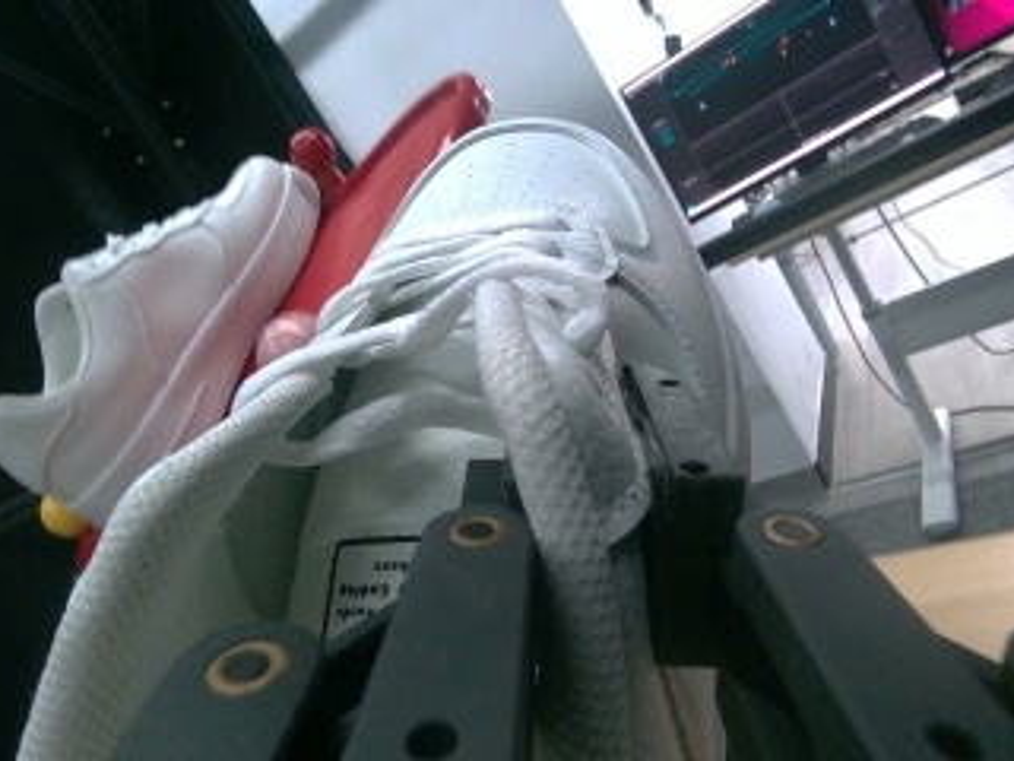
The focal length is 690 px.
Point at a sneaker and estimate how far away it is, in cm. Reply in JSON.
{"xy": [156, 309], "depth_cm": 38.2}
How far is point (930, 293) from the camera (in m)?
1.551
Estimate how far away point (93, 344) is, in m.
0.357
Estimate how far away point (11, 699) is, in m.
1.029
